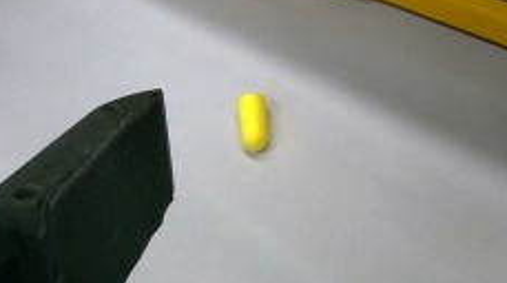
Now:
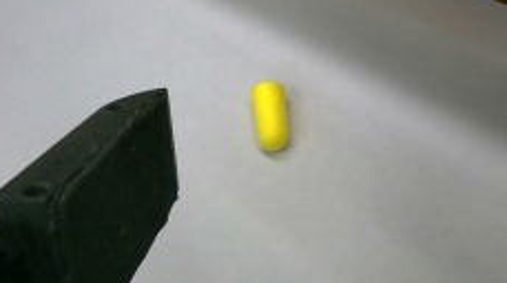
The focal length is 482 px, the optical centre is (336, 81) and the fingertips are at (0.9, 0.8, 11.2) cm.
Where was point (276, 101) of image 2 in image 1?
[258, 110]
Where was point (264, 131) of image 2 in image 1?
[247, 135]
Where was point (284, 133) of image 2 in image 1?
[265, 137]
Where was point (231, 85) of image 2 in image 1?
[219, 97]
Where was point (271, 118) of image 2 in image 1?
[253, 124]
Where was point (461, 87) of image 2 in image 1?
[418, 100]
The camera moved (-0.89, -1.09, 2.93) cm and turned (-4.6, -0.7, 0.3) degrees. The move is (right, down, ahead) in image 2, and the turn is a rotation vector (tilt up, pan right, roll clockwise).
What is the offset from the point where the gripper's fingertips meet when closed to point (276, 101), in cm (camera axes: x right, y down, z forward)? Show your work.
Match in image 1: (258, 110)
Lens distortion: small
Corrected for the turn = (258, 110) rotated by (4.6, 0.7, -0.3) degrees = (264, 72)
Shift in y = 72 - 101 = -29 px
Pixels from centre = 72 - 81 = -9 px
Depth = (focal length × move down - pixels from centre × move ahead) / shift = (482 × (-1.09) - (-9) × 2.93) / (-29) = (-525.38 - (-26.37)) / (-29) = -499.01 / (-29) = 17.2 cm
Right of the camera = (x - centre x) × depth / focal length = (276 - 336) × 17.2 / 482 = -2.1 cm
Down from the camera = (y - centre y) × depth / focal length = (101 - 81) × 17.2 / 482 = 0.7 cm
From the fingertips = (right, down, depth) - fingertips = (-2.1, 0.7, 17.2) - (0.9, 0.8, 11.2) = (-3.0, -0.1, 6.0) cm
Between the fingers? no
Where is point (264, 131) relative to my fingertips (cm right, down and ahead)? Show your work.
Match in image 1: (247, 135)
Lens distortion: small
Corrected for the turn = (247, 135) rotated by (4.6, 0.7, -0.3) degrees = (254, 96)
Shift in y = 96 - 131 = -35 px
Pixels from centre = 96 - 81 = 15 px
Depth = (focal length × move down - pixels from centre × move ahead) / shift = (482 × (-1.09) - 15 × 2.93) / (-35) = (-525.38 - 43.95) / (-35) = -569.33 / (-35) = 16.3 cm
Right of the camera = (x - centre x) × depth / focal length = (264 - 336) × 16.3 / 482 = -2.4 cm
Down from the camera = (y - centre y) × depth / focal length = (131 - 81) × 16.3 / 482 = 1.7 cm
From the fingertips = (right, down, depth) - fingertips = (-2.4, 1.7, 16.3) - (0.9, 0.8, 11.2) = (-3.3, 0.9, 5.1) cm
Between the fingers? no
